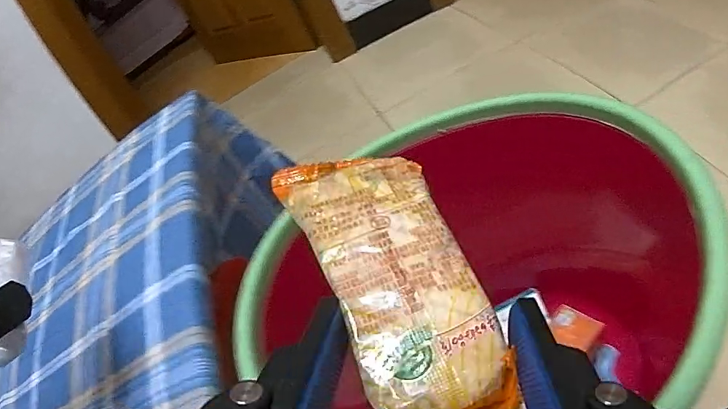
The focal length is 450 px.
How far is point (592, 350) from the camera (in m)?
0.343
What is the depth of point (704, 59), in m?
1.022
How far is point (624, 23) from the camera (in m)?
1.245
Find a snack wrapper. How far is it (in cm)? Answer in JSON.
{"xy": [418, 313], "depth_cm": 10.9}
